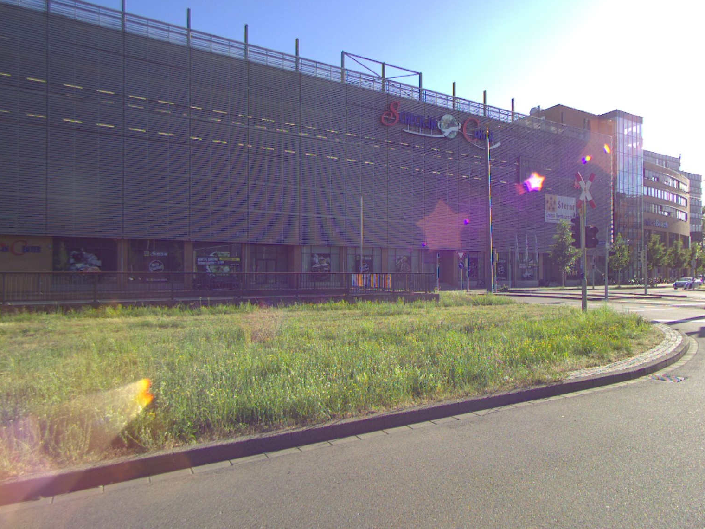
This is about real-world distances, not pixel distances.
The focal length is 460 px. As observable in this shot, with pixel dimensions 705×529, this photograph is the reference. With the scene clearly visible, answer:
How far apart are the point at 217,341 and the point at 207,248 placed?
36797 millimetres

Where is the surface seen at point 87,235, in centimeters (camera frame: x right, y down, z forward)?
(-2231, -237, 3980)

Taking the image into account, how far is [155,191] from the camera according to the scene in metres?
41.5

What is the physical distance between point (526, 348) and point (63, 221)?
41.0 metres

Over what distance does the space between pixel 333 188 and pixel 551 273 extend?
38.0 meters

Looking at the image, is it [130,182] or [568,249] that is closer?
[130,182]

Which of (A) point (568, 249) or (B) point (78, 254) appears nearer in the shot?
(B) point (78, 254)

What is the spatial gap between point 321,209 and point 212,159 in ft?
38.7

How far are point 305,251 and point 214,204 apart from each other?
10.4 m

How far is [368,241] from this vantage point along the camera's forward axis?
169 feet

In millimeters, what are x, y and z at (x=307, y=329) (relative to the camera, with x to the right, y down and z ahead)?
(-1002, 1388, 10251)

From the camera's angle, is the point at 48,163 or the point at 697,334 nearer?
the point at 697,334

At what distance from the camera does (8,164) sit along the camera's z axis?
1450 inches

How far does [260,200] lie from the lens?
46461 mm

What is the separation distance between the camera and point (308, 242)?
4891 centimetres

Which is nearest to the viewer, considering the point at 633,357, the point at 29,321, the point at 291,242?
the point at 633,357

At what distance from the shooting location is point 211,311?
656 inches

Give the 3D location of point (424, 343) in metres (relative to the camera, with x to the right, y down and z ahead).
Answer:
(1.27, 1.34, 8.01)

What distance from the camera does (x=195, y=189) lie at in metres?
43.3

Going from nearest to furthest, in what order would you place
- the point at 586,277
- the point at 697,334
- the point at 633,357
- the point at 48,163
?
the point at 633,357 < the point at 697,334 < the point at 48,163 < the point at 586,277

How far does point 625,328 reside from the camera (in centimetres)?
1025

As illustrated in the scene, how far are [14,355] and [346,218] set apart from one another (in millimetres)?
43446

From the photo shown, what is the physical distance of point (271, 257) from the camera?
161 feet
